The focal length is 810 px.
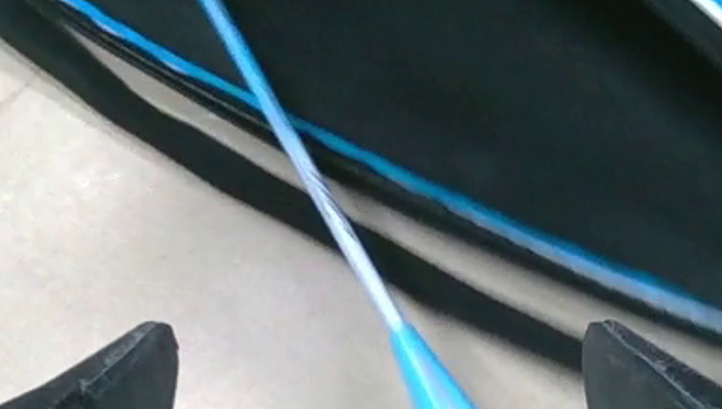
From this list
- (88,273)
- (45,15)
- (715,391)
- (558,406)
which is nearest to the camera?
(715,391)

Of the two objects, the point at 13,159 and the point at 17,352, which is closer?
the point at 17,352

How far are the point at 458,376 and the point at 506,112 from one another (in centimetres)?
10.7

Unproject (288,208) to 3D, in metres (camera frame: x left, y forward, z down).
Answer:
(0.029, 0.325, 0.002)

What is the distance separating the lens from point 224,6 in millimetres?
344

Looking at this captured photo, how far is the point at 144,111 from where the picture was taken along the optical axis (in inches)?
13.47

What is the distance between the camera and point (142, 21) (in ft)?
1.125

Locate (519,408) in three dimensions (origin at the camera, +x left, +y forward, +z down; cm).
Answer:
(-5.9, 29.5, 7.6)

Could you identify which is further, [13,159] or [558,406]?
[13,159]

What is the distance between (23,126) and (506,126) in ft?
0.653

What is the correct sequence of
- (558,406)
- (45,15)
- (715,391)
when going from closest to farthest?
(715,391) < (558,406) < (45,15)

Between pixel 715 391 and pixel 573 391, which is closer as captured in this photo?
pixel 715 391

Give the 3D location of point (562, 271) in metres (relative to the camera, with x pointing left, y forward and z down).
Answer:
(-0.078, 0.311, 0.026)

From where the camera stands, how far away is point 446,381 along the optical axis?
0.294m

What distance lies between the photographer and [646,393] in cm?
11.4

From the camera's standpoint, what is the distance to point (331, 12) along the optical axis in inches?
13.49

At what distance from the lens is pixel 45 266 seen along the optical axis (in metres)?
0.321

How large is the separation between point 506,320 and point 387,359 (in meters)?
0.048

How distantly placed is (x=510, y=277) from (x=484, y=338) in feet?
0.087

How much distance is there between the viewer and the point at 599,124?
1.054 feet

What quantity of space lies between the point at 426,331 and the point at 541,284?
49mm

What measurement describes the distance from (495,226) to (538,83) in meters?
0.062

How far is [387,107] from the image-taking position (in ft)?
1.090
